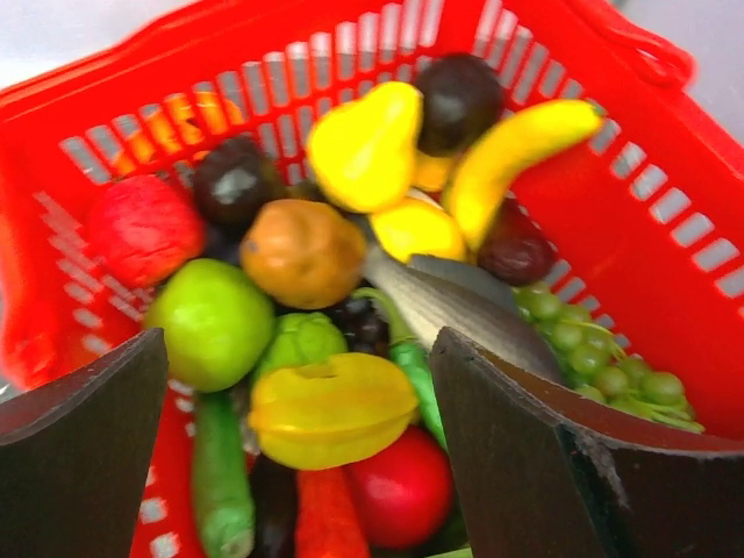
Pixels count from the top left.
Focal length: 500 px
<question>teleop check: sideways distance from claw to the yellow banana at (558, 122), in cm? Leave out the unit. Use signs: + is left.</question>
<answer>-13.5</answer>
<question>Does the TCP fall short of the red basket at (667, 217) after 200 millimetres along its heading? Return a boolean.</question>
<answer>false</answer>
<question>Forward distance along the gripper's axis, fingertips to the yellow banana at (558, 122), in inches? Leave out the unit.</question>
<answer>5.9</answer>
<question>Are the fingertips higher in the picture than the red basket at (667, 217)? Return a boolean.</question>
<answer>false</answer>
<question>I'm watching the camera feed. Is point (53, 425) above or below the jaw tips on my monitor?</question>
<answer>below</answer>
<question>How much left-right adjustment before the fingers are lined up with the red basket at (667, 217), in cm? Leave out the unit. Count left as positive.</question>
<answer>-18.9</answer>
